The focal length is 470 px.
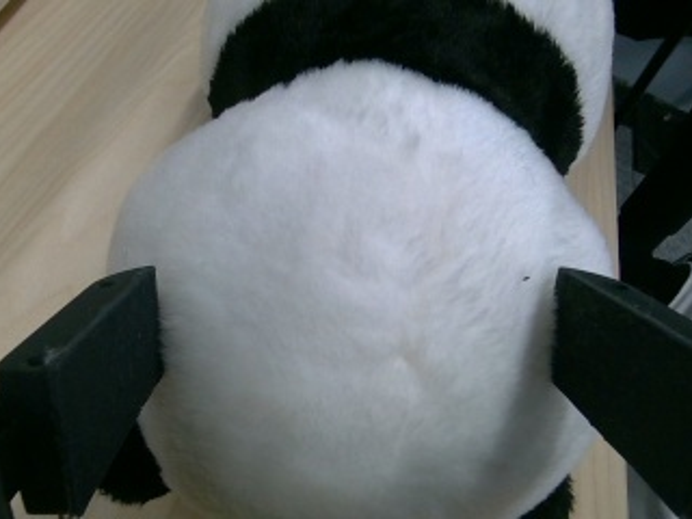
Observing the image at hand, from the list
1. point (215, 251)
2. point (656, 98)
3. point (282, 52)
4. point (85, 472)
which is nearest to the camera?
point (85, 472)

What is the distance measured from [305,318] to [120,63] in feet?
0.753

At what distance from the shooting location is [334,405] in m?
0.077

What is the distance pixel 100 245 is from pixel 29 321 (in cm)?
4.0

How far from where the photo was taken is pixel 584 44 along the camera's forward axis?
13.8 cm

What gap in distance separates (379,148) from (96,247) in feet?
0.507

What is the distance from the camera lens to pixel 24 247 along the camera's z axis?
18.5 centimetres

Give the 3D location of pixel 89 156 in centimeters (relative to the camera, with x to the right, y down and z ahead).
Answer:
(-12.0, -4.8, 21.1)

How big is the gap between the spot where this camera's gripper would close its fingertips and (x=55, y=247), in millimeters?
144

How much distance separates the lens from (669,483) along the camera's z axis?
6.4 cm

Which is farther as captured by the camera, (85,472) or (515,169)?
(515,169)

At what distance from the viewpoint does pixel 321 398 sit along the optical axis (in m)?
0.077

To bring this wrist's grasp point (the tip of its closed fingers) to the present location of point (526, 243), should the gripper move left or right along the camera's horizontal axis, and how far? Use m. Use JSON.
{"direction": "right", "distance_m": 0.031}

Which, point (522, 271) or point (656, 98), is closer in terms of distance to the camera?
point (522, 271)

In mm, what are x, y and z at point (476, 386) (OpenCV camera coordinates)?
(22, 21, 81)

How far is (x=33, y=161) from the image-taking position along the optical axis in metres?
0.204

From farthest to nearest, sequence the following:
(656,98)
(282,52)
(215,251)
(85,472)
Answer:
(656,98)
(282,52)
(215,251)
(85,472)

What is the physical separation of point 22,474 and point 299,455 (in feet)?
0.131

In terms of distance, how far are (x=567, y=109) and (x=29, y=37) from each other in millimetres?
263

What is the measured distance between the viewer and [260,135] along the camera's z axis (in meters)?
0.087

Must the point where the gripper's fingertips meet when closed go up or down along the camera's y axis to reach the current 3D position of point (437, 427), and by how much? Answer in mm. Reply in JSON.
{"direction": "down", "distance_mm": 20}

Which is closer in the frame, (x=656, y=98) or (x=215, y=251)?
(x=215, y=251)

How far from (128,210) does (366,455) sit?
68 millimetres

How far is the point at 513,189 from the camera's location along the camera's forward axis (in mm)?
90

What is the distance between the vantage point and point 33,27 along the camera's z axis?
9.49 inches

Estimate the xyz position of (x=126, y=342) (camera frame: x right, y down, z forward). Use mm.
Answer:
(-35, 13, 72)

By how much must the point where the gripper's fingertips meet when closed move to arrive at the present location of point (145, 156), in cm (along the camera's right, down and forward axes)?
(-9.7, -5.7, 10.4)
